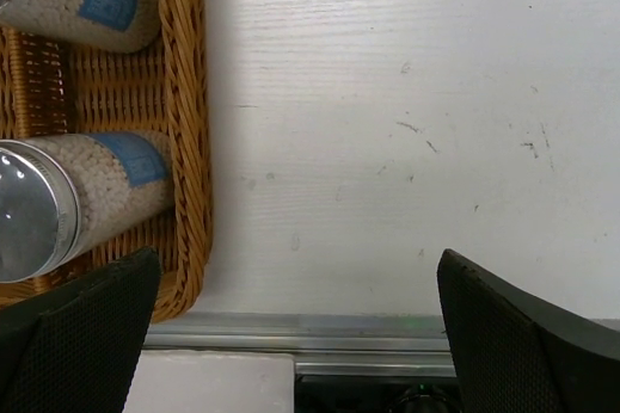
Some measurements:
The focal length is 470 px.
Quick sanity check: is the wicker tray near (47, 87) closer than 60 centimetres to the end effector tips?
Yes
